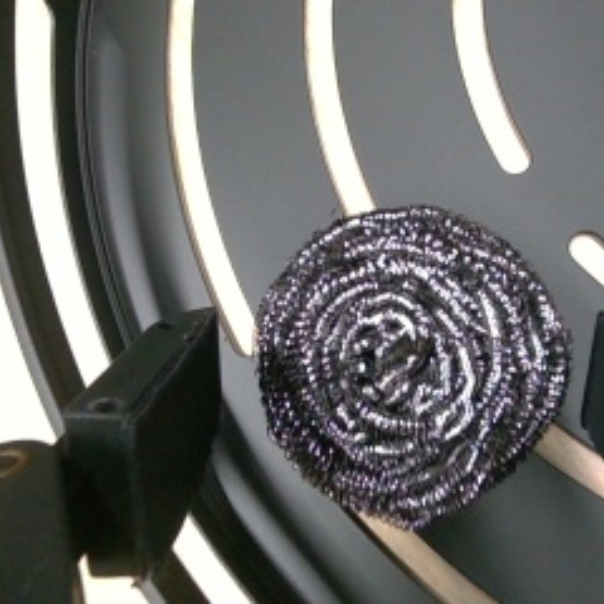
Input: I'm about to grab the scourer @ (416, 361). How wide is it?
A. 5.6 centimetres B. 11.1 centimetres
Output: A
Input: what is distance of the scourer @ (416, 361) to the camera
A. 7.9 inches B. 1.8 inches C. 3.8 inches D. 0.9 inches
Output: C
